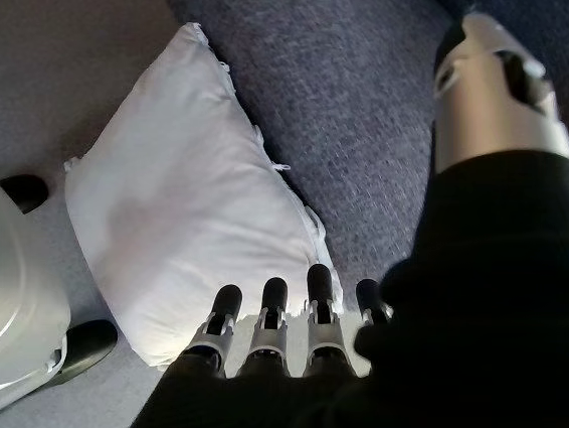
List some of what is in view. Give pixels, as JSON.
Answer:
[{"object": "cushion", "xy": [184, 229]}]

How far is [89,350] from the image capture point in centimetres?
45.1

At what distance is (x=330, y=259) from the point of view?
34.4 centimetres

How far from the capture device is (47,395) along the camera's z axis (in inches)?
17.49

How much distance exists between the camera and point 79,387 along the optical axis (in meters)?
0.462

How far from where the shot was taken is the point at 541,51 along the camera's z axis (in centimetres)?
45.7

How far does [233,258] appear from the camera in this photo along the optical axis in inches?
13.16
